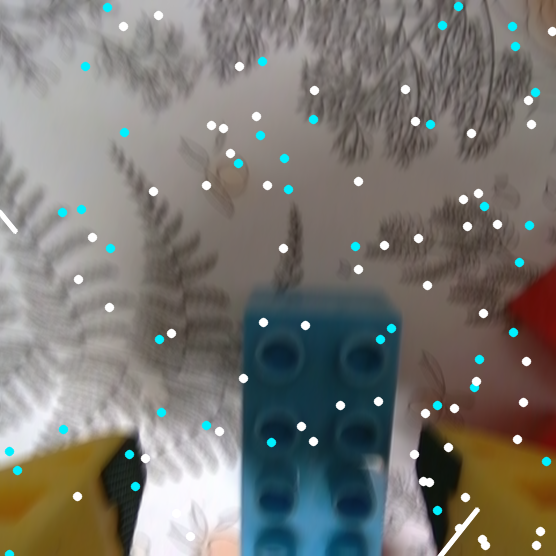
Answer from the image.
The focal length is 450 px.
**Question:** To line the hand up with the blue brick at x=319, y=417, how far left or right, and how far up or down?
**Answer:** 0.8 cm to the right, 0.7 cm up

